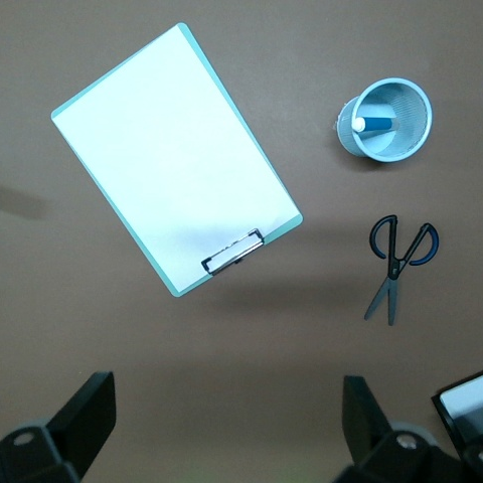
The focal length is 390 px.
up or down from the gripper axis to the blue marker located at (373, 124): up
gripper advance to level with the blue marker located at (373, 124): 302 mm
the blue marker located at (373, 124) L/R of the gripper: right
